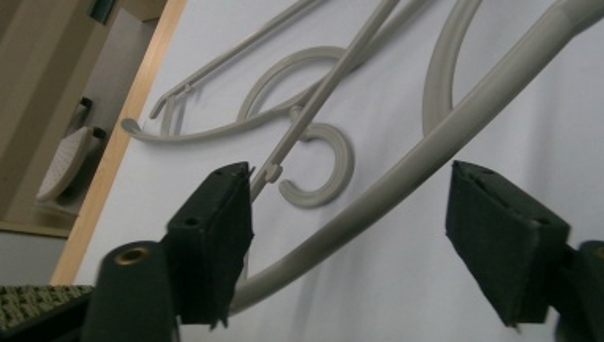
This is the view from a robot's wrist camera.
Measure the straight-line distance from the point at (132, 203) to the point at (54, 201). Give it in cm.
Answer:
My estimate is 174 centimetres.
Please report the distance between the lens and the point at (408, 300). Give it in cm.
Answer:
About 19 centimetres from the camera.
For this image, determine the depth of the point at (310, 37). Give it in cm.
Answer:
About 30 centimetres from the camera.
